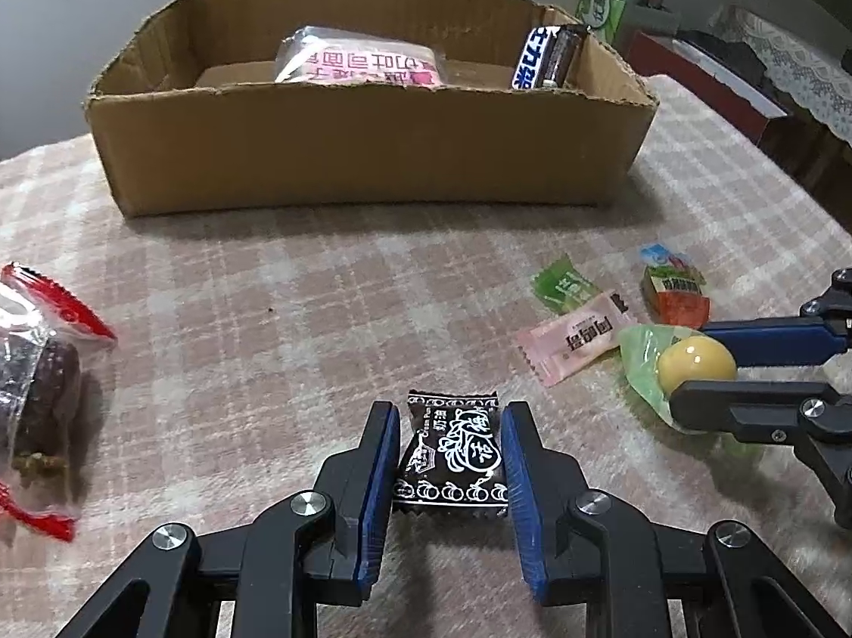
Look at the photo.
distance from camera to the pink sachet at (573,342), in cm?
The camera is 17 cm from the pink sachet at (573,342).
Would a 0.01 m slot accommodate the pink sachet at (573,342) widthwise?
No.
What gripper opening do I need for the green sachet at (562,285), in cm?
The green sachet at (562,285): about 2 cm.
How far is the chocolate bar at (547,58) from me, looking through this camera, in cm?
It's 25 cm away.
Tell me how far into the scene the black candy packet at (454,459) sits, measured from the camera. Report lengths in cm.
Maybe 12 cm.
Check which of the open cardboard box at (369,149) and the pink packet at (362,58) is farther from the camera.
That would be the pink packet.
